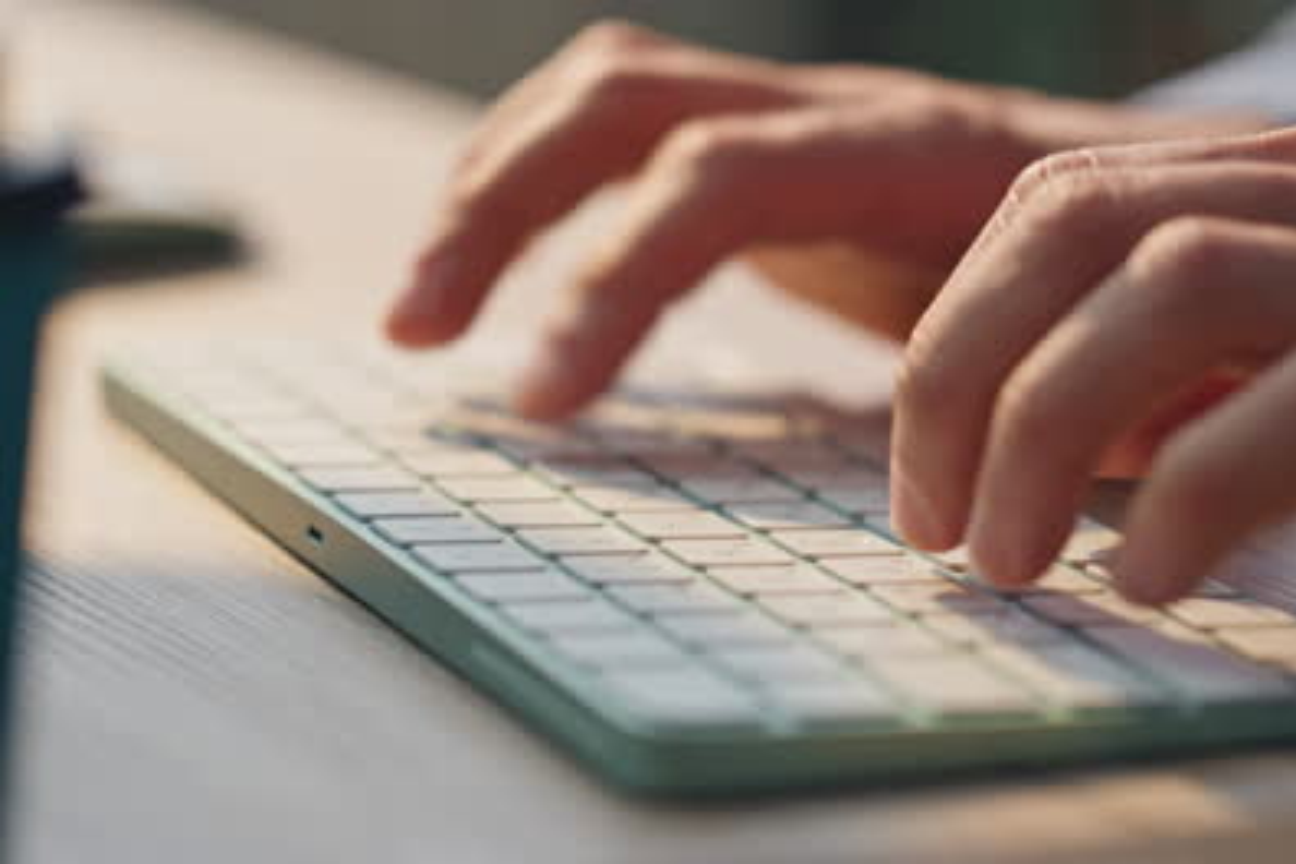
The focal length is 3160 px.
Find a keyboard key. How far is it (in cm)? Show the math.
Location: (1192, 666)
Edge pixels: (1091, 633), (1287, 692)
Size in the image = √((1287 − 1091)² + (692 − 633)²) = 205 px
Actual size ≈ 3.0 cm
Depth = focal length × actual size / size in the image = 3160 × 3.0 / 205 = 46.2 cm
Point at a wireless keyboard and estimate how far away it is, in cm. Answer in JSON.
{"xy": [724, 580], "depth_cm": 48.5}
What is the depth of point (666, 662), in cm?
44.3
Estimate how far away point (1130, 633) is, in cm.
47.6
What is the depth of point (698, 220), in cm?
65.4
